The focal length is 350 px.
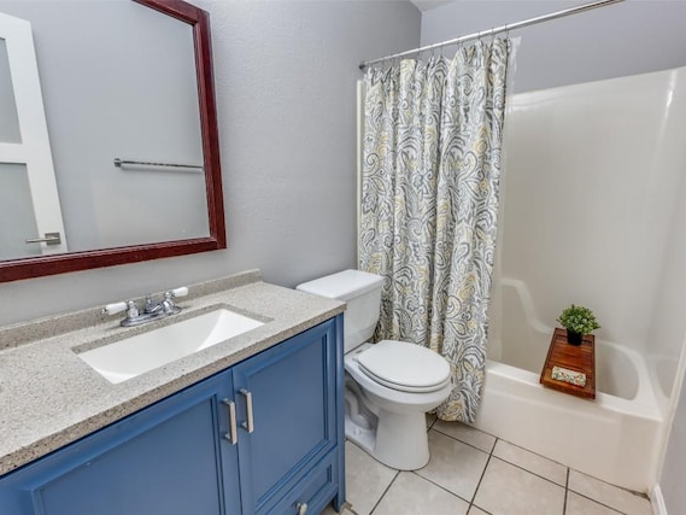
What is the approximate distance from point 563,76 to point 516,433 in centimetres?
202

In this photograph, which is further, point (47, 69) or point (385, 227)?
point (385, 227)

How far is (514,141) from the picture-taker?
221cm

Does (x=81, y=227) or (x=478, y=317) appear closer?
(x=81, y=227)

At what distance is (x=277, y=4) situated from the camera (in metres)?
1.45

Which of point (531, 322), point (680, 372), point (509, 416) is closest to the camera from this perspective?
point (680, 372)

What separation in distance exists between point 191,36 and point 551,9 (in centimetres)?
194

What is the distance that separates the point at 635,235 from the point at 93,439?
251cm

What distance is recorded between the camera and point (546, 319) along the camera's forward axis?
2257 millimetres

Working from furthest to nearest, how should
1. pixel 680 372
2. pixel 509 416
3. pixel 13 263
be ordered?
1. pixel 509 416
2. pixel 680 372
3. pixel 13 263

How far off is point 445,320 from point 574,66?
167 cm

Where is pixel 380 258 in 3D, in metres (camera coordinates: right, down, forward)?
(0.21, 0.01, 1.93)

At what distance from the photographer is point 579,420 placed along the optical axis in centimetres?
148

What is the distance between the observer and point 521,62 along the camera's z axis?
2.10 m

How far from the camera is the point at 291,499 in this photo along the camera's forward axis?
3.74 feet

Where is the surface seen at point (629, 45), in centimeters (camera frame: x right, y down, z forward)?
(155, -114, 178)

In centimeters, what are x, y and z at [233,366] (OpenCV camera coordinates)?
(-28, 28, 90)

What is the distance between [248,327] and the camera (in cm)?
117

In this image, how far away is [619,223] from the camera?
1937mm

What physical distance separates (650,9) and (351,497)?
9.08 ft

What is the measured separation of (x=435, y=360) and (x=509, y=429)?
1.89 feet

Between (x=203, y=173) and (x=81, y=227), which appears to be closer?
(x=81, y=227)

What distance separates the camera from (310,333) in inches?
44.0
